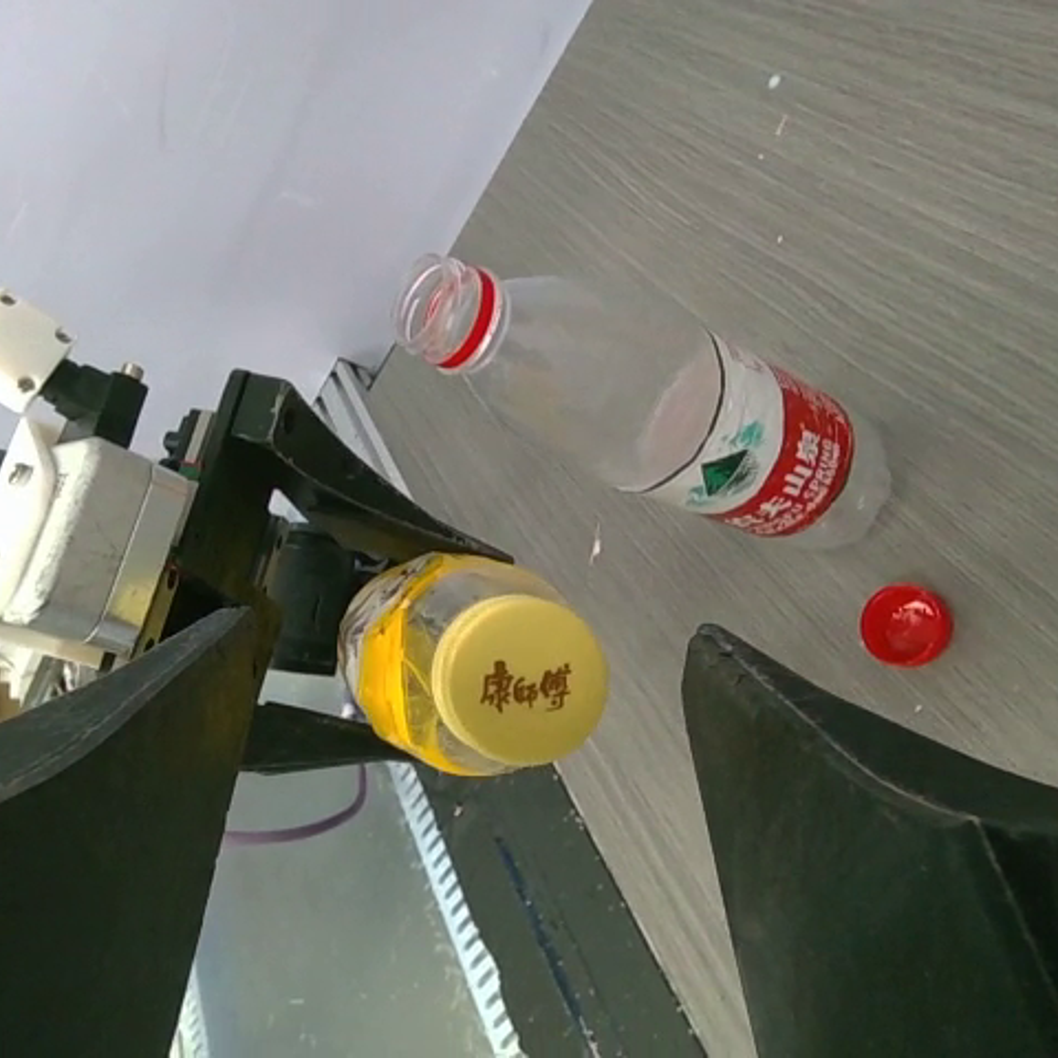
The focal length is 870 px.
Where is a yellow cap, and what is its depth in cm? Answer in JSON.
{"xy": [519, 662], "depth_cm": 14.9}
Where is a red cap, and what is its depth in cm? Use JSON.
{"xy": [907, 622], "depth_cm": 33.6}
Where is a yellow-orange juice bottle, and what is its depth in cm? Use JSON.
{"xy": [470, 666], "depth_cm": 14.8}
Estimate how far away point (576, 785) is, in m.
0.461
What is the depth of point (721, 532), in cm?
42.3
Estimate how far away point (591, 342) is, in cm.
26.0
